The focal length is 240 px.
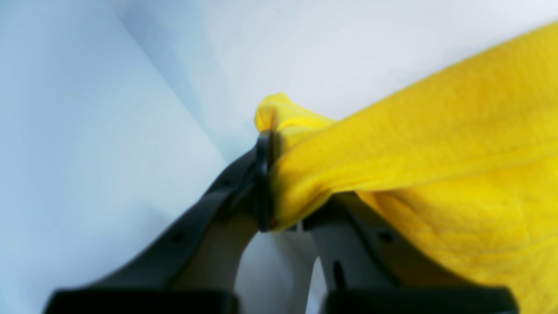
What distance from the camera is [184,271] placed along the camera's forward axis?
0.177ft

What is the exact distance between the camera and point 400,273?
53 mm

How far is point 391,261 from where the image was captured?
5.6 cm

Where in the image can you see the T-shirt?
[437, 143]

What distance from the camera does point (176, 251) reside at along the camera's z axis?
58mm
